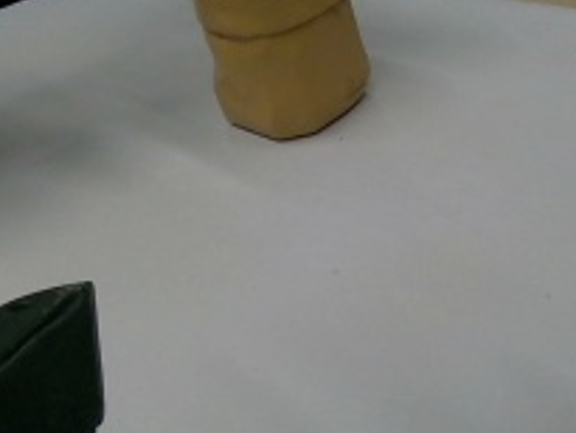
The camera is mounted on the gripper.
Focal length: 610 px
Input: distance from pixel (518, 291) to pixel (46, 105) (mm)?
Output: About 339 mm apart.
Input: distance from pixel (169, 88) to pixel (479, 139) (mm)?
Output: About 210 mm apart.
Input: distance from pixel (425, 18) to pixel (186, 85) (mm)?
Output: About 168 mm apart.
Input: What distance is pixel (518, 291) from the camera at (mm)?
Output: 212 mm.
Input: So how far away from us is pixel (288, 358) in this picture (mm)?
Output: Pixel (288, 358) sits about 211 mm away.
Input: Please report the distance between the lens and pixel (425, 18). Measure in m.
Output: I'd estimate 0.421 m.
